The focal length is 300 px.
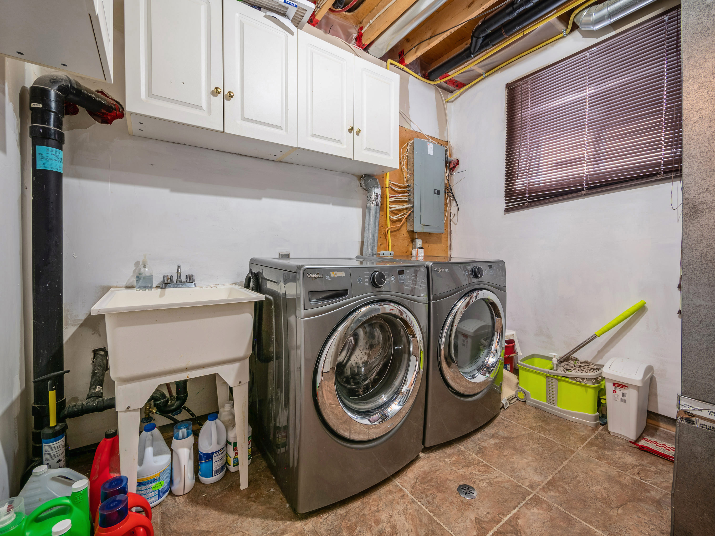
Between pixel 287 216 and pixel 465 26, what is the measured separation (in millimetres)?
2241

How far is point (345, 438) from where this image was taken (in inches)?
50.8

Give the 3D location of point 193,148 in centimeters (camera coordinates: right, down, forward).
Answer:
(-101, -73, 186)

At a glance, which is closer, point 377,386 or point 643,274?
point 377,386

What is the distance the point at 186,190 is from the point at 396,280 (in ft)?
4.59

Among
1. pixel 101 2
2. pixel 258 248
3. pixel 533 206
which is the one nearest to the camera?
pixel 101 2

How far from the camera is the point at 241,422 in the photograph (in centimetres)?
140

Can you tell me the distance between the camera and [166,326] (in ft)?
3.84

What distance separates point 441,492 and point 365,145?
2031 millimetres

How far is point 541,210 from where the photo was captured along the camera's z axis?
252cm

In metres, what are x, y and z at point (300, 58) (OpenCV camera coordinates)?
(-0.34, -1.23, 1.79)

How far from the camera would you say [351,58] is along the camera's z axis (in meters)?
2.01

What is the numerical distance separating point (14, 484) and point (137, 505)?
1.94 feet

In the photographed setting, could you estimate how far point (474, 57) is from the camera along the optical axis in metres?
2.60

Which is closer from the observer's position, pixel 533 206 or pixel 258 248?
pixel 258 248

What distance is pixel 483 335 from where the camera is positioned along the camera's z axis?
1950 millimetres

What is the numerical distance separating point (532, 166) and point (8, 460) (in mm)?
3522

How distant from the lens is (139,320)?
1118 millimetres

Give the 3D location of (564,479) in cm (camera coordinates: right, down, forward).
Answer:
(101, 103, 149)

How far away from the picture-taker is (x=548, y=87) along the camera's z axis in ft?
8.14

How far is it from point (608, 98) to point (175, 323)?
9.93ft

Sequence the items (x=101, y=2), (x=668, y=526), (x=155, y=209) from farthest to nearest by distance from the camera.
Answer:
(x=155, y=209)
(x=668, y=526)
(x=101, y=2)

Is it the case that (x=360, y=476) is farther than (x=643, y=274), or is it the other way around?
(x=643, y=274)
